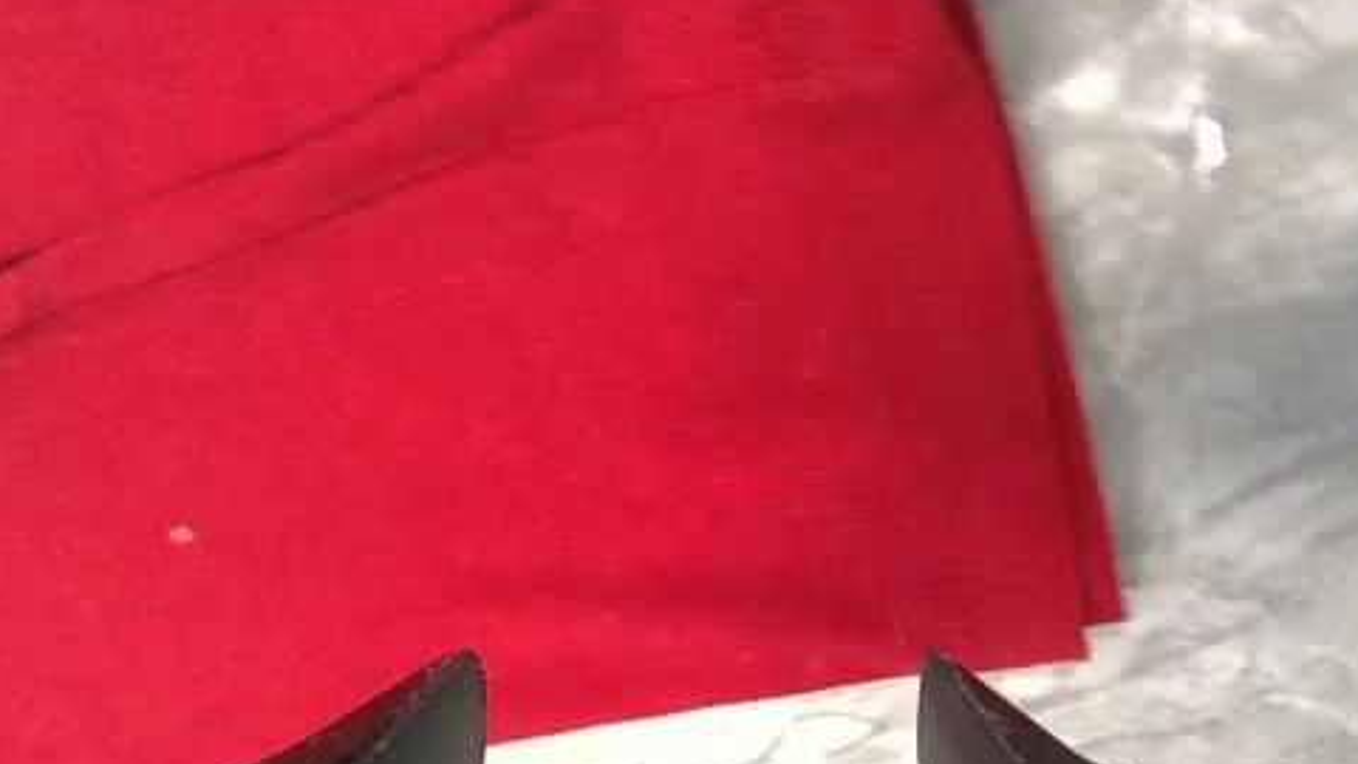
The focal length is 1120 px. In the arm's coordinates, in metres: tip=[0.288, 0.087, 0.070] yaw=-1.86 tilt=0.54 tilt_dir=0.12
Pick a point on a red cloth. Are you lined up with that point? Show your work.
Red cloth: at (346, 278)
Spot straight below the gripper: (785, 533)
Gap right in the picture ≈ -0.081 m
Gap up in the picture ≈ 0.044 m
Picture right, in the arm's axes = (cos(yaw), sin(yaw)) = (cos(-1.86), sin(-1.86)) = (-0.285, -0.958)
Picture up, in the arm's axes = (-sin(yaw), cos(yaw)) = (0.958, -0.285)
Move = gap right × picture right + gap up × picture up = -0.081 × (-0.285, -0.958) + 0.044 × (0.958, -0.285) = (0.065, 0.065) m
Goal = tip + move = (0.288, 0.087) + (0.065, 0.065) = (0.353, 0.152) m
Distance to move = √(0.065² + 0.065²) = 0.092 m
Lined up (within 0.02 m)? 0.092 ≥ 0.02, so no
